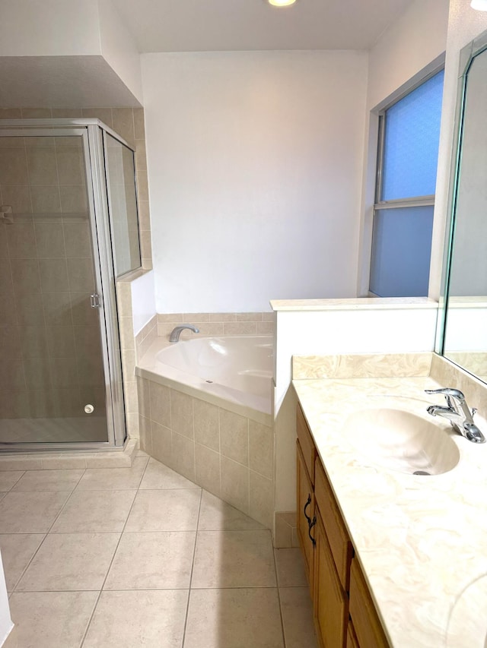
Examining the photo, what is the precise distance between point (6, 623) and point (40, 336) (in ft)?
5.84

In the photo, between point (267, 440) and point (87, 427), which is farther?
point (87, 427)

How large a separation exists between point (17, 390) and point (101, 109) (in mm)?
2029

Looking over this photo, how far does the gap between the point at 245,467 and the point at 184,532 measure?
41 cm

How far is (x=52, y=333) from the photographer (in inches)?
116

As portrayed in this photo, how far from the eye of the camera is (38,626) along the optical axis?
5.34 ft

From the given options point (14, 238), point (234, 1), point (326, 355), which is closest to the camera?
point (326, 355)

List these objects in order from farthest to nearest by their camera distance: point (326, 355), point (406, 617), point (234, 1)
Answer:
point (234, 1) > point (326, 355) > point (406, 617)

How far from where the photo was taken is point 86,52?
207 centimetres

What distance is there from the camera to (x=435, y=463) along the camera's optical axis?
52.4 inches

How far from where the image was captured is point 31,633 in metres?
1.60

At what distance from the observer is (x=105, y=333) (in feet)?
8.66

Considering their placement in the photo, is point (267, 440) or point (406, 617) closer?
point (406, 617)

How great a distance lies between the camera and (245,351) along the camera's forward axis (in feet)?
10.8

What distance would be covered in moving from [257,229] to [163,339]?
1.09 meters

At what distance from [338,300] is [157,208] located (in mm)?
1873

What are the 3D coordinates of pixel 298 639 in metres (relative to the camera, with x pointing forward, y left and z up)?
(1.56, -0.19, -1.11)

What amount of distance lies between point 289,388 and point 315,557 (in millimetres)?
650

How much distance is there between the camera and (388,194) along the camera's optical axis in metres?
2.99

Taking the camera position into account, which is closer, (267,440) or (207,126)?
(267,440)

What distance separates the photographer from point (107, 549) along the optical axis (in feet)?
6.59

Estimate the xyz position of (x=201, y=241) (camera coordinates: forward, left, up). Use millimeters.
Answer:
(3312, 316, 614)

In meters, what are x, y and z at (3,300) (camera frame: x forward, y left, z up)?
(2.92, 1.58, 0.16)
